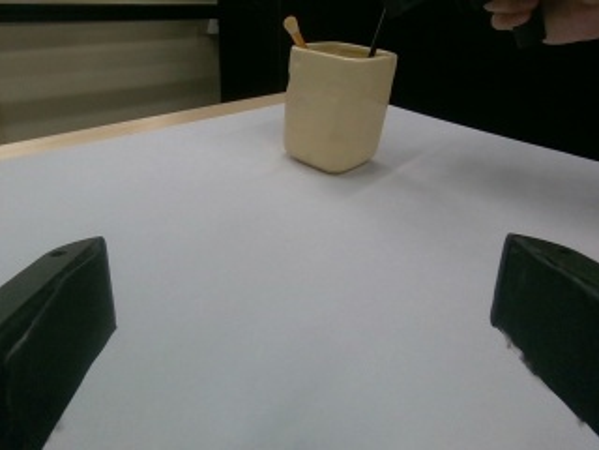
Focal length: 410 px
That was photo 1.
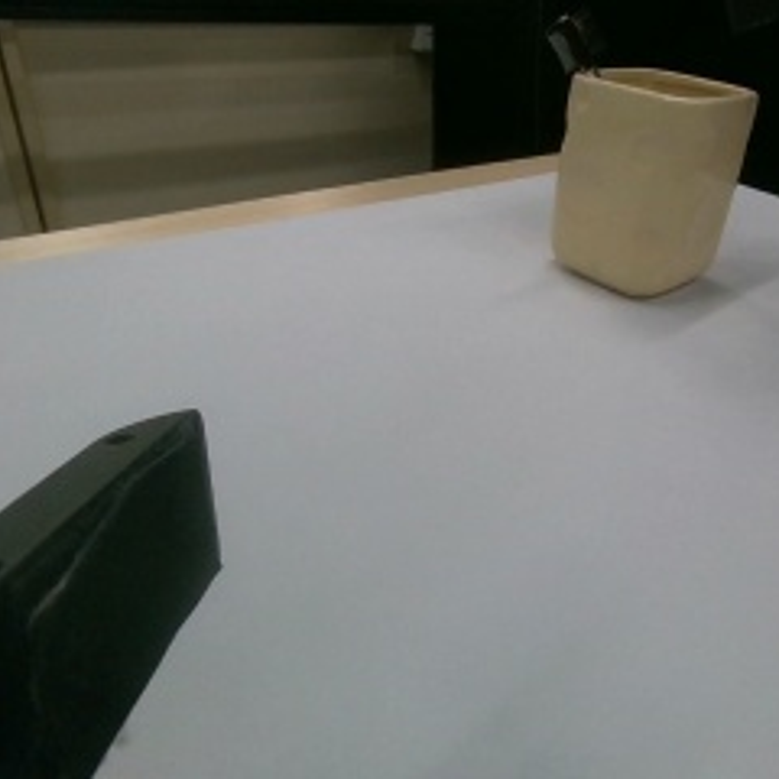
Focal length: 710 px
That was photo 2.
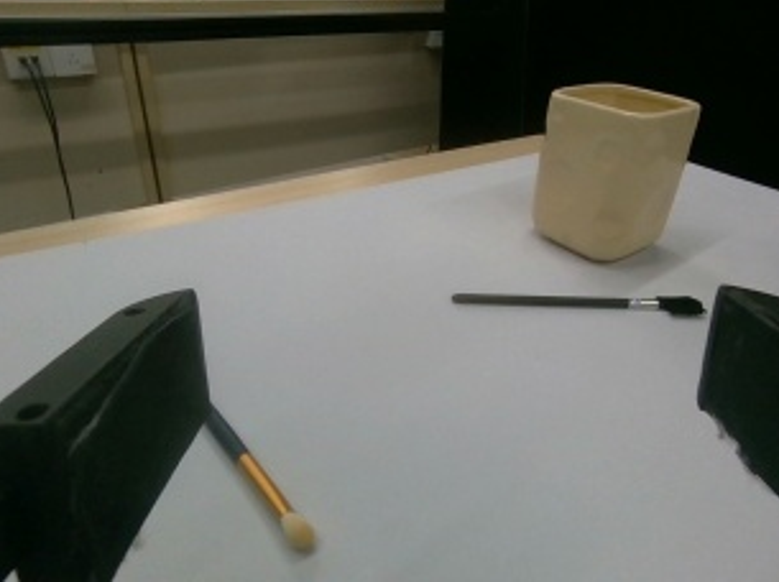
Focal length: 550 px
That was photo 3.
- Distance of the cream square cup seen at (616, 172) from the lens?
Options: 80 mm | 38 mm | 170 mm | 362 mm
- 362 mm
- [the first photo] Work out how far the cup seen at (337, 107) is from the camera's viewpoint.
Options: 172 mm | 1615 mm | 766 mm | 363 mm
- 363 mm
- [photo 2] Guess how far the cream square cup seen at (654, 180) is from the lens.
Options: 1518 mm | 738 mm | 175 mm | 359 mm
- 359 mm
